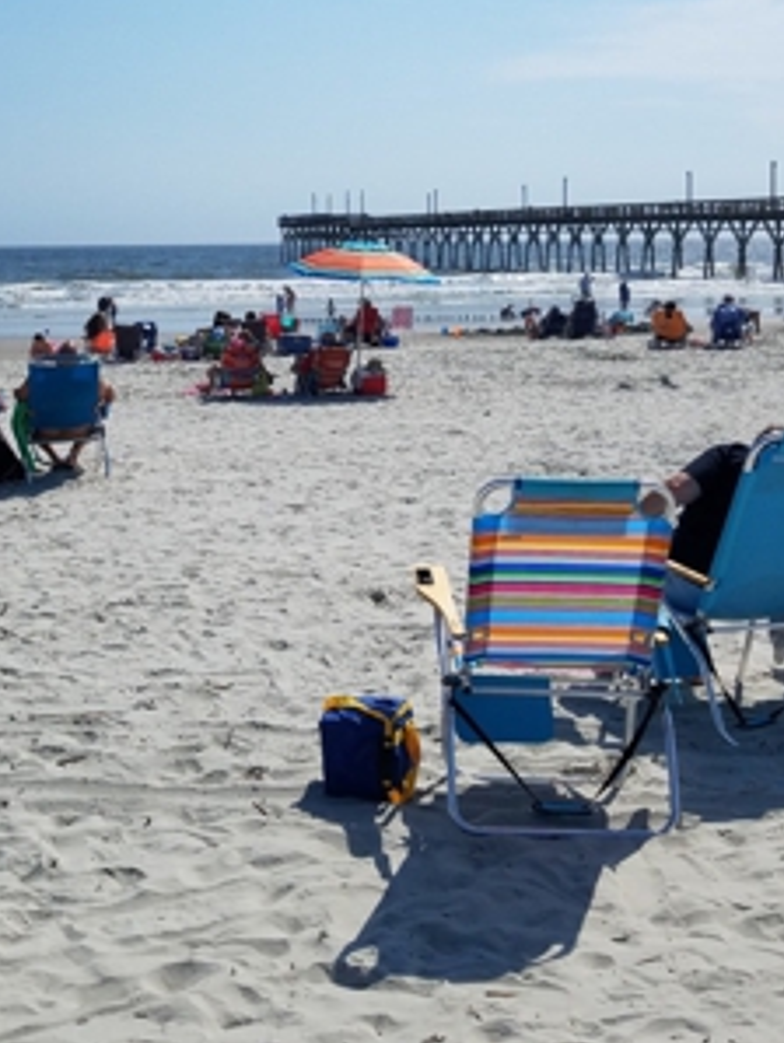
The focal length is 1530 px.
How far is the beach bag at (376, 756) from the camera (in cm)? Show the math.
Opposite edges: (369, 694), (369, 801)
Actual size ≈ 27.1 cm
Apparent size = 801 − 694 = 107 px
Distance = focal length × actual size ÷ apparent size = 1530 × 27.1 ÷ 107 = 387.5 cm
